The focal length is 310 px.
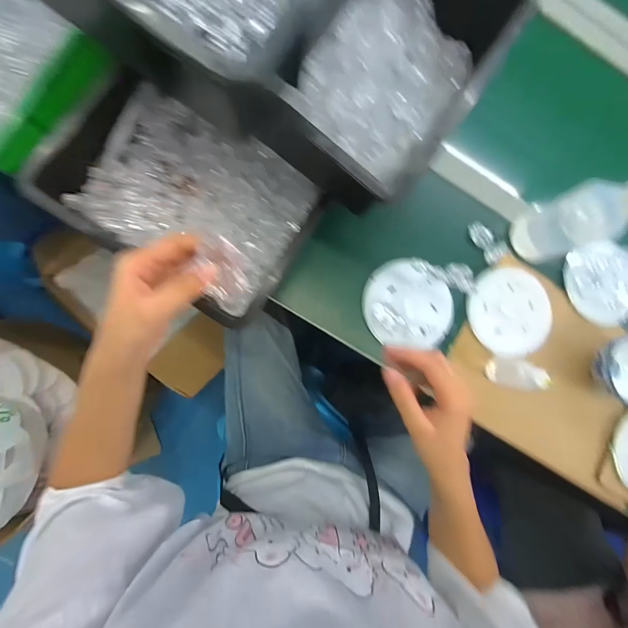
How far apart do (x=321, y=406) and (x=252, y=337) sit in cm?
25.5

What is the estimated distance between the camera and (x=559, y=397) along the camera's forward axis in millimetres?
498

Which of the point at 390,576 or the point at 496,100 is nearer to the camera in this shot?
the point at 390,576

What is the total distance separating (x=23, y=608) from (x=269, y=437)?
0.358m

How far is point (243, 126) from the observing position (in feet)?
0.794

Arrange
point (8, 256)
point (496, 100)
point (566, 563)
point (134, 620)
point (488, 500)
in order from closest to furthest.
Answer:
point (134, 620) < point (566, 563) < point (496, 100) < point (488, 500) < point (8, 256)

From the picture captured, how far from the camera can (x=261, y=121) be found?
0.256 metres

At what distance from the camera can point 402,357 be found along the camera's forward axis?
0.283 meters

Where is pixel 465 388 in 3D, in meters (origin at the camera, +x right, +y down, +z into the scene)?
(0.132, 0.065, 0.271)

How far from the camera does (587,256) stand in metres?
0.470

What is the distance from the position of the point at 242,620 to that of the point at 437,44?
0.586 m

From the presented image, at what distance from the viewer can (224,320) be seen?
341 mm

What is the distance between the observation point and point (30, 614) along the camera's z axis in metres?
0.199

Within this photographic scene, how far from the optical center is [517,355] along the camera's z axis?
456 millimetres

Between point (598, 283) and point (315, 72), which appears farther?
point (598, 283)

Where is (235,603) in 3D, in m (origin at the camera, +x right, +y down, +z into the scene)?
(-0.056, 0.206, 0.221)

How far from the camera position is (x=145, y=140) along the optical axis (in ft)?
1.280

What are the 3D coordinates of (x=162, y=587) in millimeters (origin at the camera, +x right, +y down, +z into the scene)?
(-109, 197, 224)

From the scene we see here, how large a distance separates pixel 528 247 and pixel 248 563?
54.4cm

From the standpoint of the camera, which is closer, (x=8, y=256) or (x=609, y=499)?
(x=609, y=499)

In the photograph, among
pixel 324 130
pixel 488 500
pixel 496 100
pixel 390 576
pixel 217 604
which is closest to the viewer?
pixel 217 604

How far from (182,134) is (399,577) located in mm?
556

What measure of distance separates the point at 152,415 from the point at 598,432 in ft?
4.080
